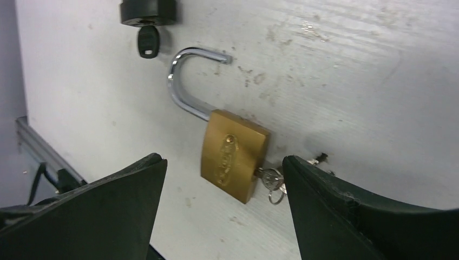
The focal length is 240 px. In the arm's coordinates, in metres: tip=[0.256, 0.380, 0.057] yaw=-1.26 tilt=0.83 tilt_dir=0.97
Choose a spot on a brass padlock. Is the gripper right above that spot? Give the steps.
Brass padlock: at (235, 147)
Where the gripper would land: (250, 143)
Offset right in the image ≈ -0.014 m
Offset up in the image ≈ -0.006 m
Image right, in the arm's axes = (cos(yaw), sin(yaw)) = (cos(-1.26), sin(-1.26)) = (0.306, -0.952)
Image up, in the arm's axes = (-sin(yaw), cos(yaw)) = (0.952, 0.306)
Move = offset right · image right + offset up · image up = -0.014 · (0.306, -0.952) + (-0.006) · (0.952, 0.306) = (-0.010, 0.011) m
Goal = tip + move = (0.256, 0.380) + (-0.010, 0.011) = (0.246, 0.391) m
Length of the move = √((-0.010)² + 0.011²) = 0.015 m
Lined up (within 0.02 m)? 0.015 < 0.02, so yes
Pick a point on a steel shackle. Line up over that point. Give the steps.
Steel shackle: at (181, 97)
Where the gripper would land: (250, 143)
Offset right in the image ≈ -0.083 m
Offset up in the image ≈ 0.029 m
Image right, in the arm's axes = (cos(yaw), sin(yaw)) = (cos(-1.26), sin(-1.26)) = (0.306, -0.952)
Image up, in the arm's axes = (-sin(yaw), cos(yaw)) = (0.952, 0.306)
Move = offset right · image right + offset up · image up = -0.083 · (0.306, -0.952) + 0.029 · (0.952, 0.306) = (0.002, 0.088) m
Goal = tip + move = (0.256, 0.380) + (0.002, 0.088) = (0.258, 0.468) m
Length of the move = √(0.002² + 0.088²) = 0.088 m
Lined up already (within 0.02 m)? 0.088 ≥ 0.02, so no
